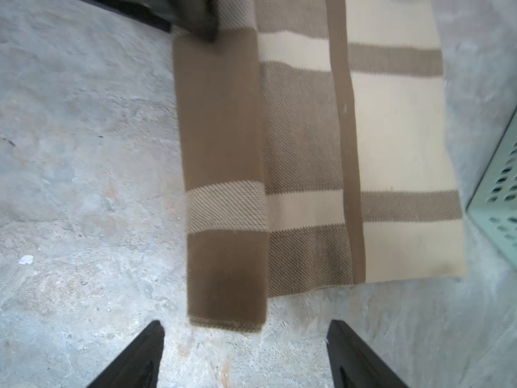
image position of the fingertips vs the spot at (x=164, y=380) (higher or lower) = Higher.
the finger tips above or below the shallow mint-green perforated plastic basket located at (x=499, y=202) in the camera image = Below.
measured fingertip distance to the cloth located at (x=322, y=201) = 157 mm.
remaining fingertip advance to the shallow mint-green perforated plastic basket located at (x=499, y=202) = 153 mm.
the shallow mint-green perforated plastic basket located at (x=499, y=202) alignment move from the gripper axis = 276 mm to the right and 21 mm down.
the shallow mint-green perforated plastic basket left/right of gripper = Right.
